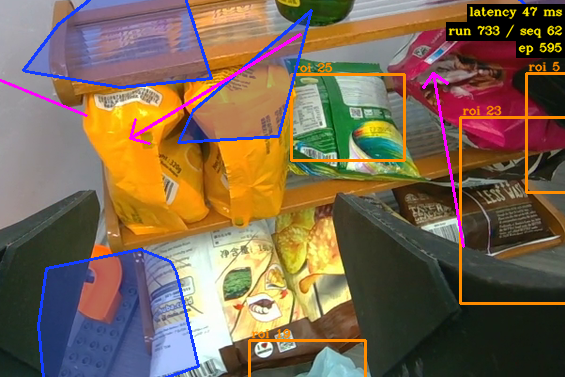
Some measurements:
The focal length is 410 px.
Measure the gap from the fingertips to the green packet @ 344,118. 267 millimetres.
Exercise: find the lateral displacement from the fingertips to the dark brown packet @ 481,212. Right 289 millimetres.
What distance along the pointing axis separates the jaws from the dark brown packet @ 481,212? 151 millimetres.
